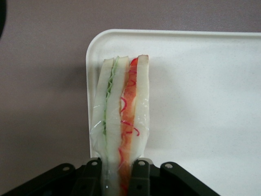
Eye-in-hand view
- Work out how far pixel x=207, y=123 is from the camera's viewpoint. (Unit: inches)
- Approx. 8 inches.
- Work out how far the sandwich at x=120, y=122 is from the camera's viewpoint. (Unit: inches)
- Approx. 5 inches.
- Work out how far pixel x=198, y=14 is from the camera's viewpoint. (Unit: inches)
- Approx. 6 inches.
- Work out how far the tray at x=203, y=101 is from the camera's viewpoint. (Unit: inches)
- Approx. 7 inches.
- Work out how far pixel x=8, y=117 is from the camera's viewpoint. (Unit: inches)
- Approx. 9 inches.
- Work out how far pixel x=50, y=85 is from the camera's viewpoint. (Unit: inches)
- Approx. 8 inches.
